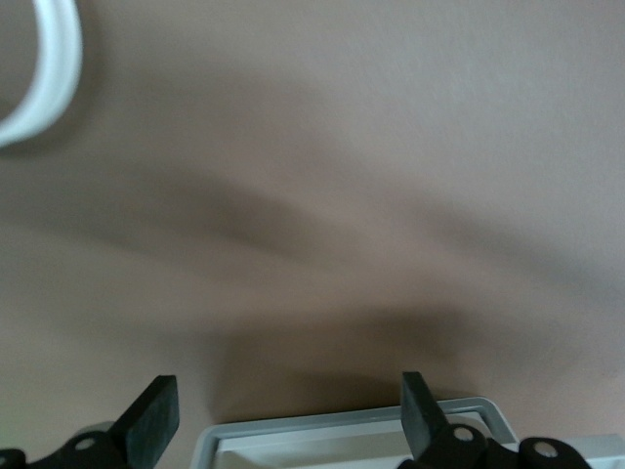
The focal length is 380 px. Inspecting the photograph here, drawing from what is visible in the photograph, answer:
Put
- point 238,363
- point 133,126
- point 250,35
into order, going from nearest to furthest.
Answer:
point 250,35 → point 133,126 → point 238,363

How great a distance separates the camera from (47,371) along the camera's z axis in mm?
341

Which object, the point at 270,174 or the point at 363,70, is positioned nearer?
the point at 363,70

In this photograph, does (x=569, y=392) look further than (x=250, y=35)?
Yes

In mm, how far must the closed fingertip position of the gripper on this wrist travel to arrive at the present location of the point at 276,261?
144

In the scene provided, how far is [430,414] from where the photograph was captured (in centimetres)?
11.6

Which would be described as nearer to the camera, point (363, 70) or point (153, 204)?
point (363, 70)

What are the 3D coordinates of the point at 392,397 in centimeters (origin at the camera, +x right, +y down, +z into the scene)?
(7.5, 15.5, 36.9)

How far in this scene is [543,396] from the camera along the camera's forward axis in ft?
1.230

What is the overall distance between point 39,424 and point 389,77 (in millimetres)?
446

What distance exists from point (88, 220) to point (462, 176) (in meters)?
0.278

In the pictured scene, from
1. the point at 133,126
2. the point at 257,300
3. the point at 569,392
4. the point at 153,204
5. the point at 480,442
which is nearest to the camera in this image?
the point at 480,442

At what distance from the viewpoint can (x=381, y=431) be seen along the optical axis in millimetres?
354

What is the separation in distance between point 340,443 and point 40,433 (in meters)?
0.298

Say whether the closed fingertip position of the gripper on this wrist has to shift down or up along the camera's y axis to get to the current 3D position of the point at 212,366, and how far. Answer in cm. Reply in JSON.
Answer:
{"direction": "down", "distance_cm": 5.5}

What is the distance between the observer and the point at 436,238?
0.972ft

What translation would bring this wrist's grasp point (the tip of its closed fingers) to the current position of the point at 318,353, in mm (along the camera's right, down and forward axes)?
(13, 41, 177)

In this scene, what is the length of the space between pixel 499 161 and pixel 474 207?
0.122ft

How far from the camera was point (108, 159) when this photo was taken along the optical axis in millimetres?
261

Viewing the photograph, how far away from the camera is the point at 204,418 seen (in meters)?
0.373

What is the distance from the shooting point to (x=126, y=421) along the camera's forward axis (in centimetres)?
11.5

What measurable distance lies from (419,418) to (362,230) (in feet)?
0.598

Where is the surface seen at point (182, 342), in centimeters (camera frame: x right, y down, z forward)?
(-11.7, 9.1, 33.1)

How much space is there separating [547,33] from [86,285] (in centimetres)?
37.7

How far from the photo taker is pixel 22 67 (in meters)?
0.235

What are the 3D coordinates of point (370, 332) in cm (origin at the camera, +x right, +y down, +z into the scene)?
(4.9, 8.3, 33.3)

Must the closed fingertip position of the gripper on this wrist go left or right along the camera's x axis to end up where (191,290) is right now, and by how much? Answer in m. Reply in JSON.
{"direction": "left", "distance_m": 0.091}
